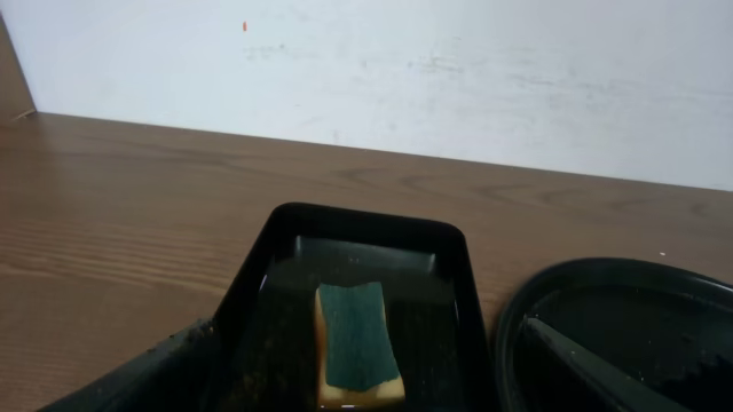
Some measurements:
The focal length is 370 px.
the surface at (354, 160) depth from viewpoint: 55.6 centimetres
the surface at (535, 264) / the surface at (4, 330) distance: 45.4 centimetres
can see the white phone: no
